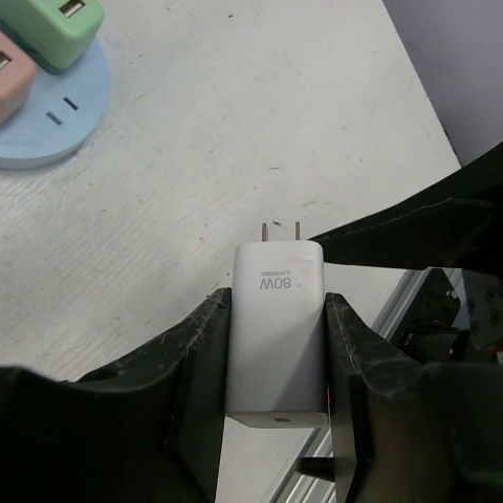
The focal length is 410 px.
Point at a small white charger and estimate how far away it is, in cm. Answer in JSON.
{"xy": [277, 383], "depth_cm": 12.0}
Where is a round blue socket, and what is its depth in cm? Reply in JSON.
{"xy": [65, 107], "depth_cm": 22.1}
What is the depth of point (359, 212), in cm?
40.9
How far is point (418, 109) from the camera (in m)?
0.47
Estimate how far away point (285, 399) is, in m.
0.12
